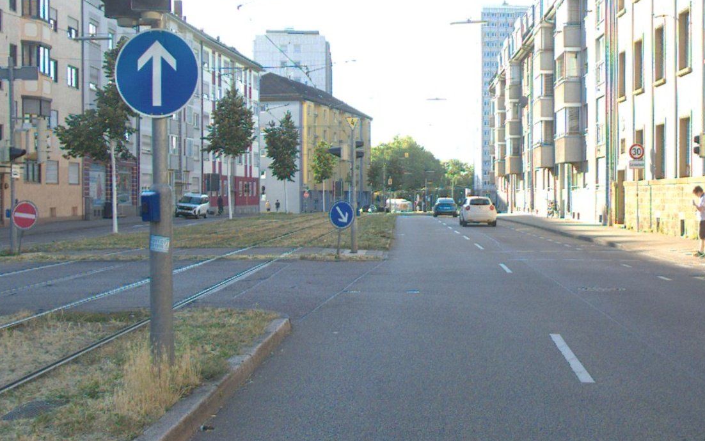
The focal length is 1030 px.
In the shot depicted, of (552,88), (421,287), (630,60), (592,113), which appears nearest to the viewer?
(421,287)

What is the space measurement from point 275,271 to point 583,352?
10704 mm

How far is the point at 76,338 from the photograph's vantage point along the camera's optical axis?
37.0ft

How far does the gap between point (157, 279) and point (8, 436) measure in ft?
39.5

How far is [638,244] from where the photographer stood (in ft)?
101

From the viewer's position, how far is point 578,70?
5292 centimetres

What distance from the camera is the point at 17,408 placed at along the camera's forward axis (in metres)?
7.28

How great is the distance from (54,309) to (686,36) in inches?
1043

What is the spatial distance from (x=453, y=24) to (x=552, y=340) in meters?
32.6

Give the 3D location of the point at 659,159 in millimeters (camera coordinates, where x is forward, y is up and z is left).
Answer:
(37493, 2147, -11381)

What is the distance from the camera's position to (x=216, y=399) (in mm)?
7375

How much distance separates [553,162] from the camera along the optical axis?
6243cm

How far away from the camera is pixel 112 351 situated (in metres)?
9.66

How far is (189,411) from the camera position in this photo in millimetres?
6814

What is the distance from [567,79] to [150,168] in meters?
38.4

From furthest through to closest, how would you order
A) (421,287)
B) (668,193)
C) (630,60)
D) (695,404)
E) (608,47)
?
(608,47), (630,60), (668,193), (421,287), (695,404)

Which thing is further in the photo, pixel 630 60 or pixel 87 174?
pixel 87 174

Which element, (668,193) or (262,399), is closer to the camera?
(262,399)

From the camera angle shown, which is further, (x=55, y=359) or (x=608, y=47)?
(x=608, y=47)

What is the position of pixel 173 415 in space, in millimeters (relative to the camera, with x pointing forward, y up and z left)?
(6831, -1199, 1155)

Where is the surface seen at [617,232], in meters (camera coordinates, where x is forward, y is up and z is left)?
(38.46, -0.42, -10.02)

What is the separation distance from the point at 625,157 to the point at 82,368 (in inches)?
1442

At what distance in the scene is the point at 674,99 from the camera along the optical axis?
114 ft
